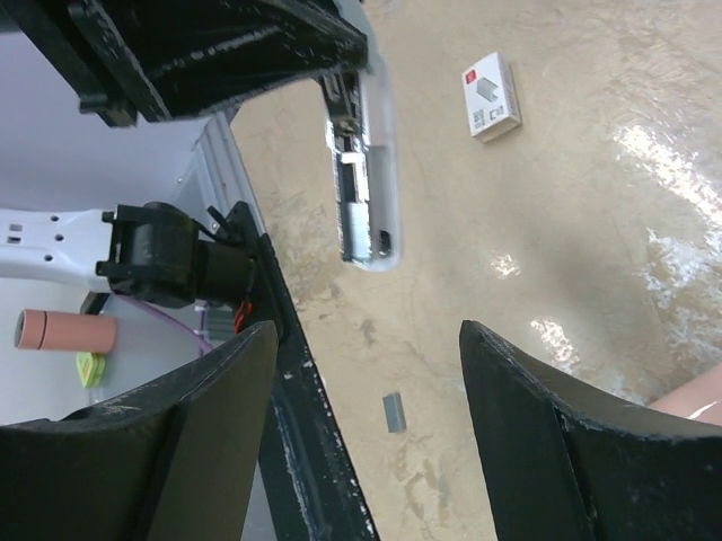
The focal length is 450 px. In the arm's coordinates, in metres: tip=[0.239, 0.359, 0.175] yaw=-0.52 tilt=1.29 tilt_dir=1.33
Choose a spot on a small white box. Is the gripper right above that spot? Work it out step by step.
Small white box: pixel (492, 107)
Spot straight below the gripper: (554, 365)
Error right in the picture ≈ -0.011 m
Error up in the picture ≈ 0.171 m
Picture right, in the arm's axes = (cos(yaw), sin(yaw)) = (cos(-0.52), sin(-0.52)) = (0.868, -0.497)
Picture up, in the arm's axes = (-sin(yaw), cos(yaw)) = (0.497, 0.868)
Move = error right · picture right + error up · picture up = -0.011 · (0.868, -0.497) + 0.171 · (0.497, 0.868) = (0.075, 0.154) m
Target = tip + move = (0.239, 0.359) + (0.075, 0.154) = (0.314, 0.513) m
Length of the move = √(0.075² + 0.154²) = 0.171 m
Lined up (within 0.02 m)? 0.171 ≥ 0.02, so no
